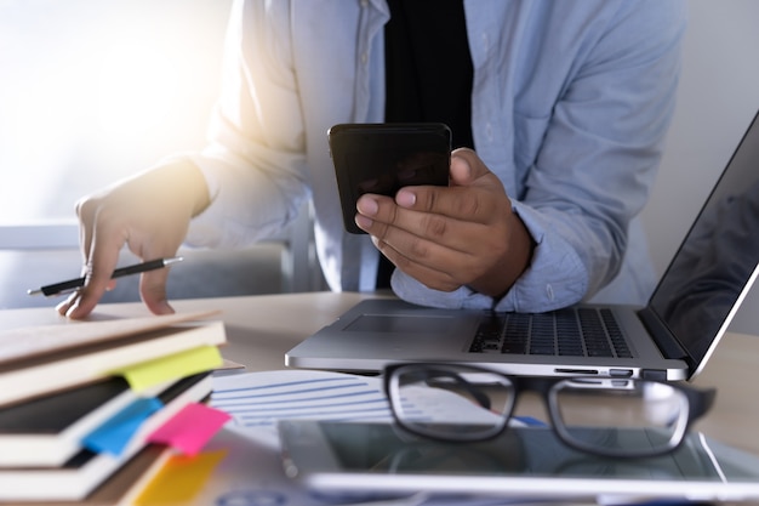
The eyeglasses lens at column 454, row 402 appears at a camera distance of 25.8 inches.
Of the pair the laptop keyboard and the black pen, the one farther out is the black pen.
Of the two, the black smartphone and the colorful sticky note at column 171, row 367, the one nearest the camera is the colorful sticky note.
From the viewpoint of this photo, the point at column 155, row 198 is 42.4 inches away.
The camera is separated from the point at column 492, row 67 by 46.8 inches.
The estimated depth of the point at column 213, row 227 from the camera is 48.4 inches.
Relative to the camera, the point at column 76, row 299 sits at a depth of 40.6 inches.
